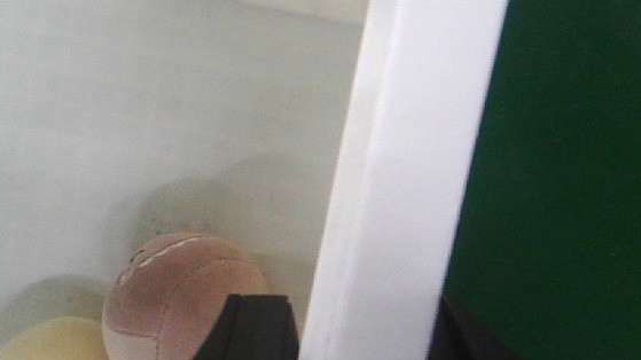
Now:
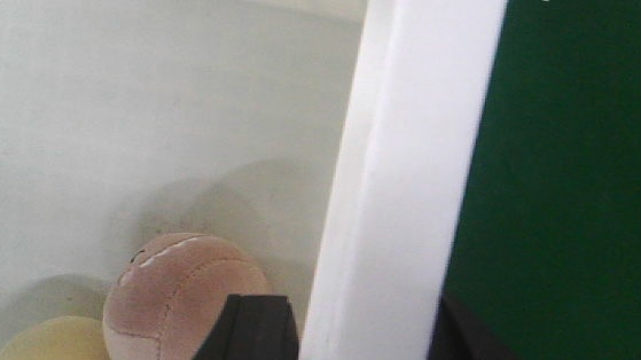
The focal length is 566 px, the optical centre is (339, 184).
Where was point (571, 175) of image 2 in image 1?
[491, 153]
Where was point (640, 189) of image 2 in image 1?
[557, 161]
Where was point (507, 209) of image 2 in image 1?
hidden
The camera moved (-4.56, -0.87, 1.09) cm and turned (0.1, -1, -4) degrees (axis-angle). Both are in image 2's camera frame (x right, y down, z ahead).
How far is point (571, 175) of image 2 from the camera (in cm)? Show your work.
Same point in image 1: (491, 153)
Lens distortion: small
With the camera's turn undone = (491, 153) rotated by (-0.1, 1, 4) degrees = (503, 165)
Shift in x = 503 - 571 = -68 px
Pixels from centre = 503 - 339 = 164 px
Depth = (focal length × move right - pixels from centre × move ahead) / shift = (566 × (-4.56) - 164 × 1.09) / (-68) = (-2580.96 - 178.76) / (-68) = -2759.72 / (-68) = 40.6 cm
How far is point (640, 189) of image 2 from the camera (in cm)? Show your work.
Same point in image 1: (557, 161)
Lens distortion: small
With the camera's turn undone = (557, 161) rotated by (-0.1, 1, 4) degrees = (569, 178)
Shift in x = 569 - 640 = -71 px
Pixels from centre = 569 - 339 = 230 px
Depth = (focal length × move right - pixels from centre × move ahead) / shift = (566 × (-4.56) - 230 × 1.09) / (-71) = (-2580.96 - 250.7) / (-71) = -2831.66 / (-71) = 39.9 cm
